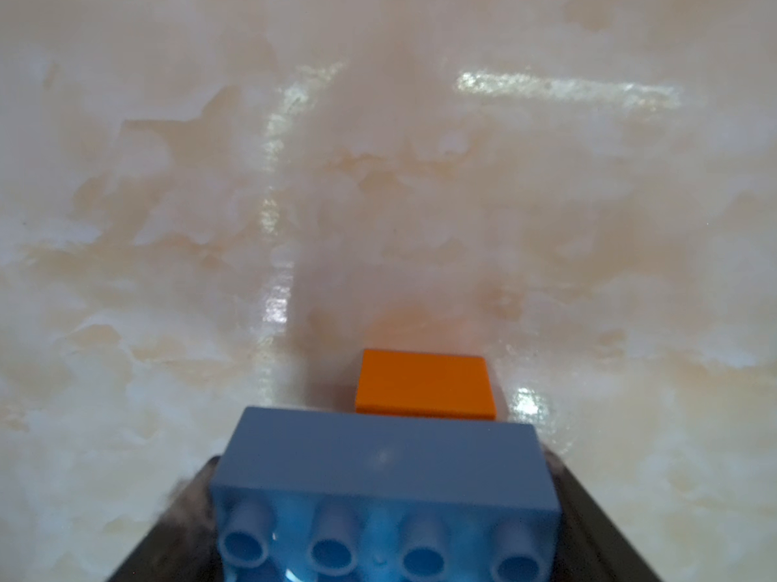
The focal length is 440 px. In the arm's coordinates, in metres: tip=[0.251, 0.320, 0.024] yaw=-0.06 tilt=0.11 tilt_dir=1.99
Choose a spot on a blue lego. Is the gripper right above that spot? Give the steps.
Blue lego: pixel (388, 524)
Going straight down, the gripper lands at: (372, 490)
Error right in the image ≈ 0.003 m
Error up in the image ≈ 0.013 m (as if seen from straight overhead; perspective puts the point's pixel below the landing spot)
Image right, in the arm's axes = (cos(yaw), sin(yaw)) = (cos(-0.06), sin(-0.06)) = (0.998, -0.060)
Image up, in the arm's axes = (-sin(yaw), cos(yaw)) = (0.060, 0.998)
Move = error right × image right + error up × image up = 0.003 × (0.998, -0.060) + 0.013 × (0.060, 0.998) = (0.004, 0.013) m
Goal = tip + move = (0.251, 0.320) + (0.004, 0.013) = (0.255, 0.333) m
Distance to move = √(0.004² + 0.013²) = 0.014 m
Lined up (within 0.02 m)? 0.014 < 0.02, so yes
